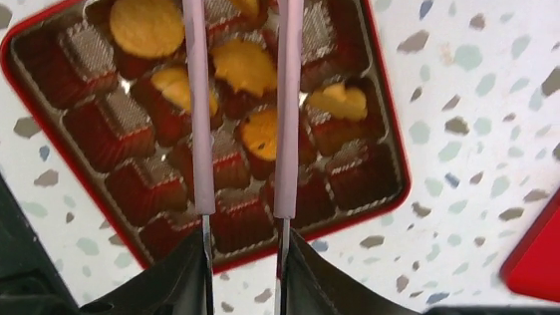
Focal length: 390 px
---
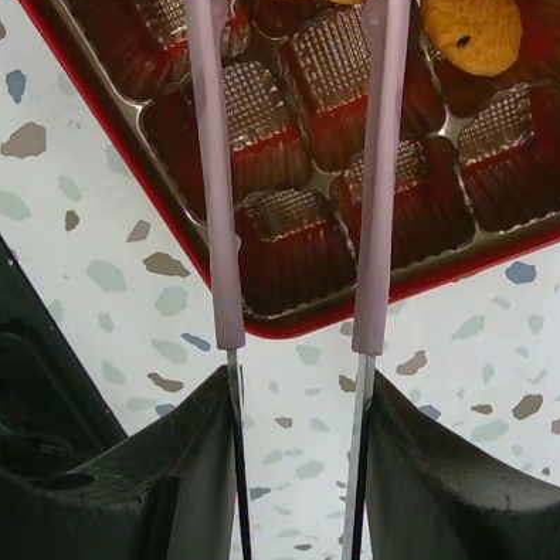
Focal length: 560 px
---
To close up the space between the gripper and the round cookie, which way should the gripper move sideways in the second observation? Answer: Right
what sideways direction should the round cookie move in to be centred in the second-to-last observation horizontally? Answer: Right
